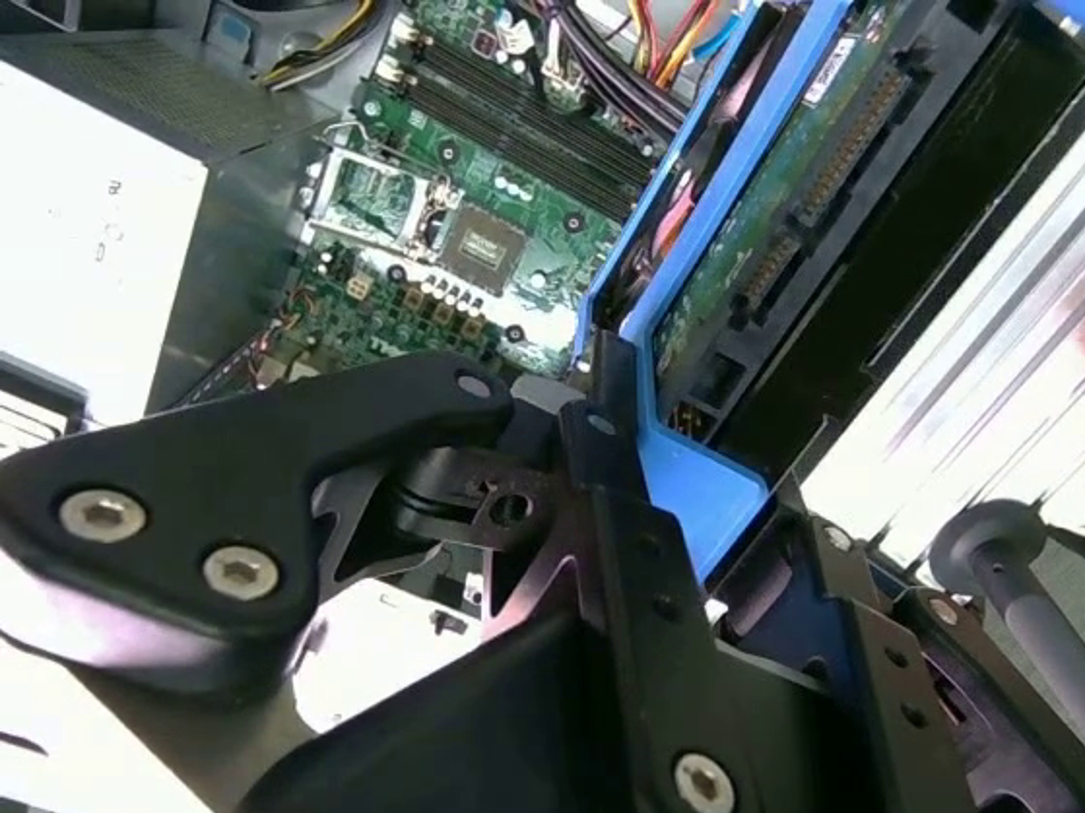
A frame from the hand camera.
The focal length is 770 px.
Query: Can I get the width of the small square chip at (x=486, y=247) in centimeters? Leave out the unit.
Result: 4.0
